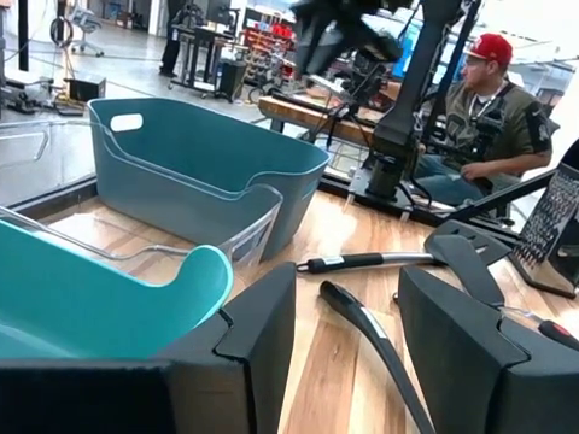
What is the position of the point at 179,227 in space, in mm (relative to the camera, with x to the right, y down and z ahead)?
(-134, 13, 488)

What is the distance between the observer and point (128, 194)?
494 millimetres

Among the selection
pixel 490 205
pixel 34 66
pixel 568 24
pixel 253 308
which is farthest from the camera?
pixel 34 66

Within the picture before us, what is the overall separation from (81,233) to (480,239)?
60.3cm

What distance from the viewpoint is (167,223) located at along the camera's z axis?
0.492 meters

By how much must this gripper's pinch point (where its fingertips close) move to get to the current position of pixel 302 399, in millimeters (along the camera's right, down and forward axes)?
(-6, 128, 204)

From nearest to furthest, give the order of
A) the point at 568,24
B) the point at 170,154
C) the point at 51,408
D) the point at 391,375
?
the point at 51,408, the point at 391,375, the point at 170,154, the point at 568,24

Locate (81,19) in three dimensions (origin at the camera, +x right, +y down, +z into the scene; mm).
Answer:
(-2294, -2184, 4452)

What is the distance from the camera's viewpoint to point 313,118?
2197 millimetres

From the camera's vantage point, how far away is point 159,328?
0.263m

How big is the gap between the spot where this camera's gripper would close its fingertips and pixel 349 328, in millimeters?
319

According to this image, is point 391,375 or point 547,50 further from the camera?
point 547,50

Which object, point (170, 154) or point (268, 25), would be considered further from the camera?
point (268, 25)

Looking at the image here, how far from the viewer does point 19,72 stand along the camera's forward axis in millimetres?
3966

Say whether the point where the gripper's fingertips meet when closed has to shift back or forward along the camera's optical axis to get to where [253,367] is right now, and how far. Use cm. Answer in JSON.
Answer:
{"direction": "back", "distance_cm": 4.7}

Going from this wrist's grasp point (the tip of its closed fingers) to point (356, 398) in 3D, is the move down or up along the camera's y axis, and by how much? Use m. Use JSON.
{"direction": "down", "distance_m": 0.135}

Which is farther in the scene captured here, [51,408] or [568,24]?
[568,24]

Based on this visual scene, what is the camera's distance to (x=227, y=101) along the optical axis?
4.392 metres

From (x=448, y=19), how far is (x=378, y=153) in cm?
24.8

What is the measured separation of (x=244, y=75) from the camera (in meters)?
4.349

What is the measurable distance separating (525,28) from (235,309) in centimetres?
457.2

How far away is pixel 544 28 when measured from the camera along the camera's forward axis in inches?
139.49

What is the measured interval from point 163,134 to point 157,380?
0.626m

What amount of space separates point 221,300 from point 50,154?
0.389 m

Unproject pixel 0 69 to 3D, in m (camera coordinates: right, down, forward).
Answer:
(-2.511, -1.288, 3.547)

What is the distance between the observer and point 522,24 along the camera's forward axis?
359.2cm

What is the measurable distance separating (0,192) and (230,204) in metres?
0.236
